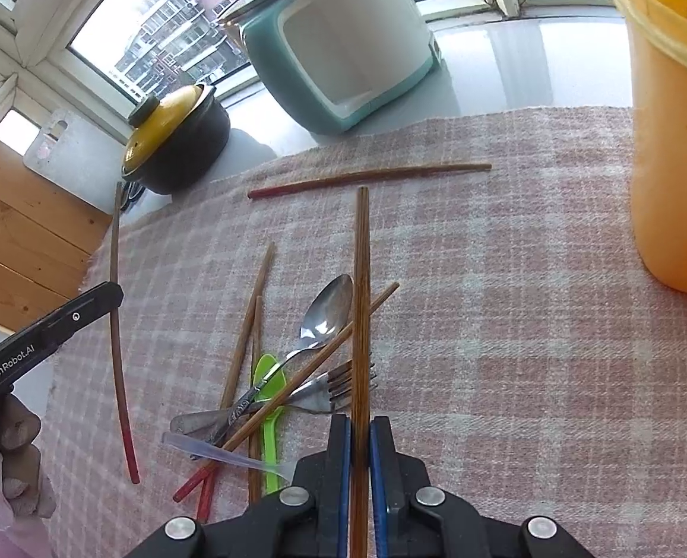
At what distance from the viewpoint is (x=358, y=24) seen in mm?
243

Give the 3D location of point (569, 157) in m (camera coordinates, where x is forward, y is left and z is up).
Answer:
(0.198, -0.146, 0.085)

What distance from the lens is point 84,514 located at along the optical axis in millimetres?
279

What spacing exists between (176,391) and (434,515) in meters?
0.271

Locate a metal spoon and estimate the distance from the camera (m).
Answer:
(330, 314), 0.228 m

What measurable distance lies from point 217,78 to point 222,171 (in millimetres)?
285

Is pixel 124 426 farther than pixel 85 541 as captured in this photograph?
No

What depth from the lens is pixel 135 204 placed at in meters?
0.553

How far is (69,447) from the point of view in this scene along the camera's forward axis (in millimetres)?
349

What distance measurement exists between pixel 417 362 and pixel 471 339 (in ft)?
0.102

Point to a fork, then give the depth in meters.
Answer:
(339, 386), 0.203 meters

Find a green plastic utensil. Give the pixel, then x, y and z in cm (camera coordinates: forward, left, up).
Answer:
(269, 392), at (21.8, 4.7, -7.0)

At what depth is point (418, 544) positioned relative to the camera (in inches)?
2.25

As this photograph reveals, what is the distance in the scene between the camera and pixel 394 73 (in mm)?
285

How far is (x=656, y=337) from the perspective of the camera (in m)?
0.130

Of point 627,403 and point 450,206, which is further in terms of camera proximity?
point 450,206

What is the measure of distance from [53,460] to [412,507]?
0.582 metres

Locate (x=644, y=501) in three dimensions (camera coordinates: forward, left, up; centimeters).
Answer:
(9.8, -13.7, -9.3)

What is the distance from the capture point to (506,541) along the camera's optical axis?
0.054 meters

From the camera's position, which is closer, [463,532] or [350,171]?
[463,532]
